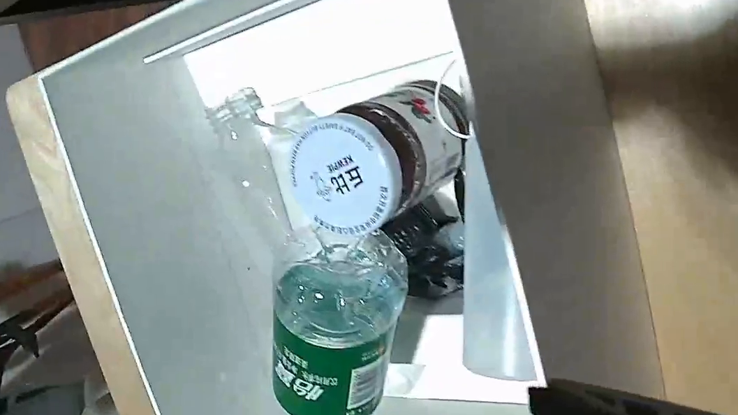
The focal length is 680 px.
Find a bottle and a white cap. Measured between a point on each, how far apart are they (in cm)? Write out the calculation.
Bottle: pixel (341, 293), depth: about 30.3 cm
White cap: pixel (341, 163), depth: about 29.7 cm
Gap in the image plane: about 5.8 cm
Depth gap = 30.3 - 29.7 = 0.6 cm
Distance = sqrt(gap in the image plane^2 + depth gap^2) = sqrt(5.8^2 + 0.6^2) = 5.8 cm
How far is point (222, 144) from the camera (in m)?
0.383
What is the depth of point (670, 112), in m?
0.301
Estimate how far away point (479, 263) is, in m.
0.296
